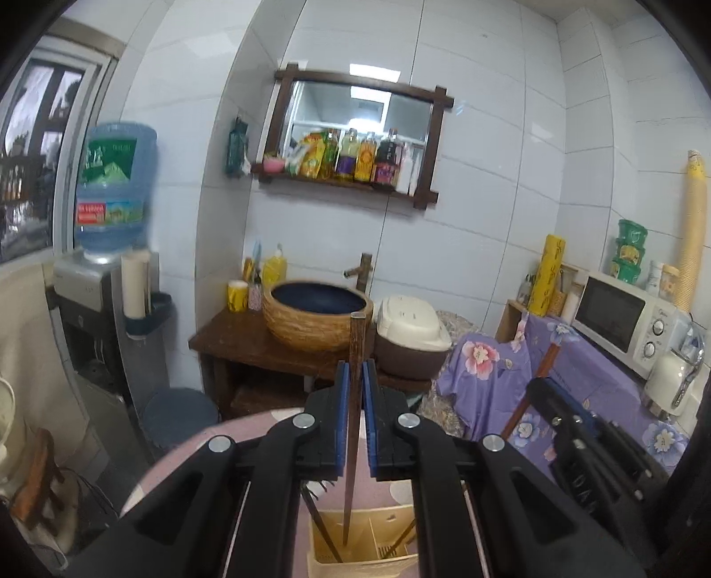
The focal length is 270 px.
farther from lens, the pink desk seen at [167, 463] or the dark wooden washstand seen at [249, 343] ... The dark wooden washstand.
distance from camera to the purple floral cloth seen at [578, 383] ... 0.652 m.
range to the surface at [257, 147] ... 0.990 m.
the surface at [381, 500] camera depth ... 0.387 m.
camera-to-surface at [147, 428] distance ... 0.627 m.
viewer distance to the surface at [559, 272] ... 0.964 m.
